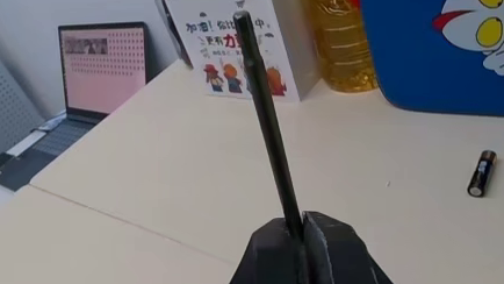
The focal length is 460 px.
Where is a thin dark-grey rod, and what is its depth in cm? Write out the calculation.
Location: (267, 126)
Endpoints: (240, 12), (296, 238)
Span in the image = sqrt((296 - 240)^2 + (238 - 12)^2) = 233 px
Real span: about 4.4 cm
Distance = focal length * real span / span in the image = 460 * 4.4 / 233 = 8.7 cm
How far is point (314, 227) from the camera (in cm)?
8.6
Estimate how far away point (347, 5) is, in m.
0.480
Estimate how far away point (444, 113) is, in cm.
45.7
